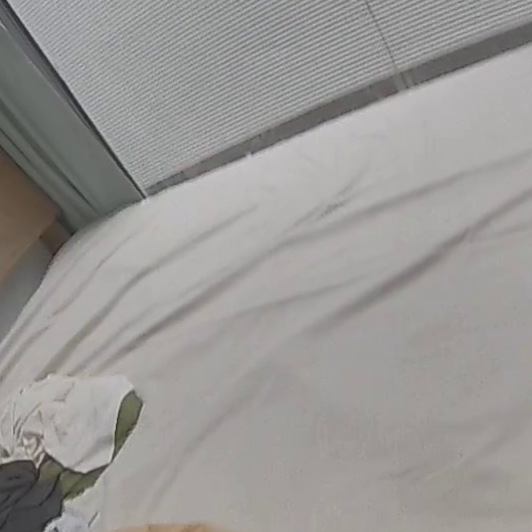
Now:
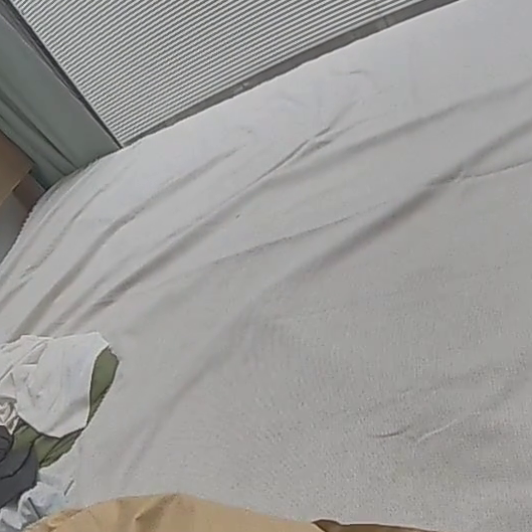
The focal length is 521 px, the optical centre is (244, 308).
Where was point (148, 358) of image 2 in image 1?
[171, 402]
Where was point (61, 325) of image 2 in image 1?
[87, 367]
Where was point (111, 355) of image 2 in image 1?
[135, 397]
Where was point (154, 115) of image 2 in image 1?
[177, 168]
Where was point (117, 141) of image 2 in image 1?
[141, 192]
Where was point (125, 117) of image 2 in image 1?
[149, 169]
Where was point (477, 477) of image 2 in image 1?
[474, 515]
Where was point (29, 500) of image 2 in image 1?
[54, 529]
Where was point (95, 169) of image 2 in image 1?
[119, 218]
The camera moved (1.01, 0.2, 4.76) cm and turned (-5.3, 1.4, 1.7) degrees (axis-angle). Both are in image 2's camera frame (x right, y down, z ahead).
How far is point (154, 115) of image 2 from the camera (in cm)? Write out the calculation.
Same point in image 1: (177, 168)
Lens distortion: too large to triangulate
Depth by eye: about 142.8 cm
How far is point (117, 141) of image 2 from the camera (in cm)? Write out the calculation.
Same point in image 1: (141, 192)
Lens distortion: too large to triangulate
Depth by eye: about 149.5 cm
